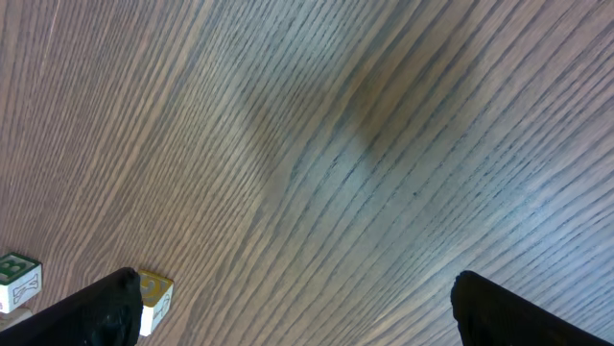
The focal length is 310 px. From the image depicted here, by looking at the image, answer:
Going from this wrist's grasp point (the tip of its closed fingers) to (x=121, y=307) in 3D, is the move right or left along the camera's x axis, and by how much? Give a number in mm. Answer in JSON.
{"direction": "left", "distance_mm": 47}

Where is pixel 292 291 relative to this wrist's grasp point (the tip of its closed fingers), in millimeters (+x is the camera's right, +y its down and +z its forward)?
(-9, 56, 139)

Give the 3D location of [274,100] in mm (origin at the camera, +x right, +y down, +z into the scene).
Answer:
(-18, -43, 187)

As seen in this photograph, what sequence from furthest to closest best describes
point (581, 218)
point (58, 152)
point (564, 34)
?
point (58, 152) → point (581, 218) → point (564, 34)

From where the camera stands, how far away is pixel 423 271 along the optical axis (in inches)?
8.30

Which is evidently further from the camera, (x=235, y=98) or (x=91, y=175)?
(x=91, y=175)

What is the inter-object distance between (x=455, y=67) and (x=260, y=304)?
0.21 metres

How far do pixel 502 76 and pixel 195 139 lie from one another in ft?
0.60

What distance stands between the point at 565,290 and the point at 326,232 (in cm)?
15.8

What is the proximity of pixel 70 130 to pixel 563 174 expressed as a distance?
1.040 ft

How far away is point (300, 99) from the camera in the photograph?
18.5 cm

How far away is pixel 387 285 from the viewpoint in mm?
219

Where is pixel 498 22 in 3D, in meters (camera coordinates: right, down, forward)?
(0.098, -0.075, 0.156)

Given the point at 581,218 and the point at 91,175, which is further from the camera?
the point at 91,175

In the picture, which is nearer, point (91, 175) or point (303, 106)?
point (303, 106)

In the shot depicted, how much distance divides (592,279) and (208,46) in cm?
27.6

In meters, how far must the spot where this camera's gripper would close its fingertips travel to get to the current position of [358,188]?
0.11

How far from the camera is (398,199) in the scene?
196mm

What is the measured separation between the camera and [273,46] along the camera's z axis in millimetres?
177

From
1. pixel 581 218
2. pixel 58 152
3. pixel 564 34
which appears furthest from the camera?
pixel 58 152

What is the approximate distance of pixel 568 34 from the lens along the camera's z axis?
0.15 m

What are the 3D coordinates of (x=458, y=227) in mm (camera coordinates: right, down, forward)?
(97, 35, 196)

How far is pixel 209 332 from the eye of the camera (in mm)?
263

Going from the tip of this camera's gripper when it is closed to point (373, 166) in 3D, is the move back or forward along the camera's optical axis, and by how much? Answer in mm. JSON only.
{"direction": "forward", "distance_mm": 97}

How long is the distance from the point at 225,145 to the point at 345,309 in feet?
0.49

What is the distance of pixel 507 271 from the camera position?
0.660 feet

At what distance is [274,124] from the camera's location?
192 mm
